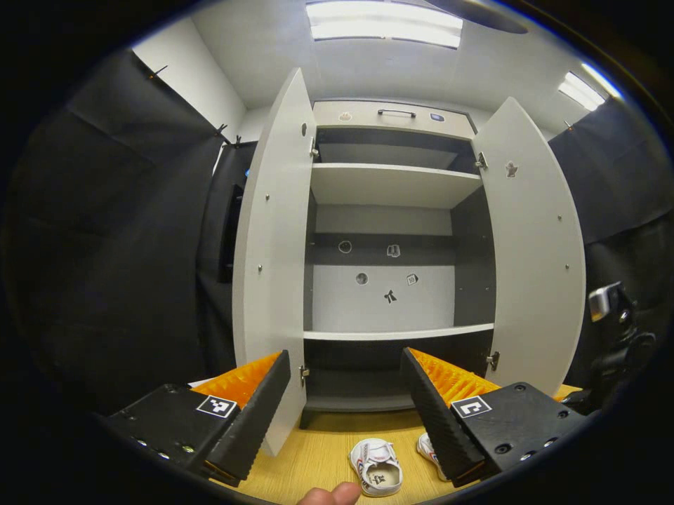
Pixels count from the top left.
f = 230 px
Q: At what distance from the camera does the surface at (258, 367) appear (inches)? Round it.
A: 5
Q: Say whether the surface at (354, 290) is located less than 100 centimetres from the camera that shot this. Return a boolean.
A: True
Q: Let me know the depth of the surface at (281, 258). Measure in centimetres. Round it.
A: 33
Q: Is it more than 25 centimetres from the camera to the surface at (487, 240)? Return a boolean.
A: True
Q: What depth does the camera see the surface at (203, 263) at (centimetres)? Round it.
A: 81
